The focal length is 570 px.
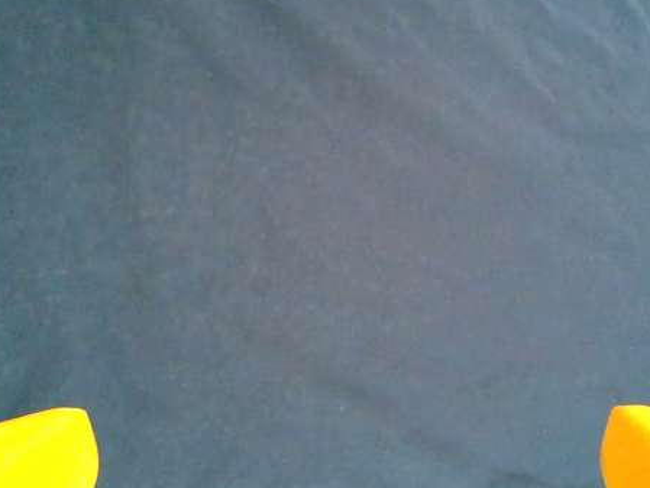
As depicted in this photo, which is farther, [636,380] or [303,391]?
[636,380]

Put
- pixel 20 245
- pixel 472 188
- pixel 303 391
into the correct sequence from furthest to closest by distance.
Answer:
1. pixel 472 188
2. pixel 303 391
3. pixel 20 245

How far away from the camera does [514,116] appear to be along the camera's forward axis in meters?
0.315

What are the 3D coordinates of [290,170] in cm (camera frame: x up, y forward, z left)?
(3.2, 24.3, 1.5)

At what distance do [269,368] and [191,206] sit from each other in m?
0.073

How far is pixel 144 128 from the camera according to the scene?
0.698 ft

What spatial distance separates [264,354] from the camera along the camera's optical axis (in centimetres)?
23.5

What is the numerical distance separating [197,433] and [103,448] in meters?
0.034

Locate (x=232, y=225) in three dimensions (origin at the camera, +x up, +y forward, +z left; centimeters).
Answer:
(0.8, 23.0, 3.7)

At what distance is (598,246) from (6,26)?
0.331 metres

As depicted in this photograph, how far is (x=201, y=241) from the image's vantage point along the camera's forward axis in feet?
0.732

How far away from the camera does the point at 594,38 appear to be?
35.4 cm

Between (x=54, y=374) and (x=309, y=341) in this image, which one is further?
(x=309, y=341)

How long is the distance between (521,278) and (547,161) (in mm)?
73

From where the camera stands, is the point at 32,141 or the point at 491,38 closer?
the point at 32,141

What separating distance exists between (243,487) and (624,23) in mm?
369

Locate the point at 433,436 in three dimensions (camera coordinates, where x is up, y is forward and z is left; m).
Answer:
(-0.094, 0.280, -0.053)

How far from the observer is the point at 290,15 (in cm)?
24.4

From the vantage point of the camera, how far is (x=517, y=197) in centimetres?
31.4

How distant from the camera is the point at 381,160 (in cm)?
26.8

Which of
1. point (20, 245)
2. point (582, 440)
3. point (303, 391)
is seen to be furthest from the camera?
point (582, 440)

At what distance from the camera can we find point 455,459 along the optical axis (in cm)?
28.6

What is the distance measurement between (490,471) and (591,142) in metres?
0.207
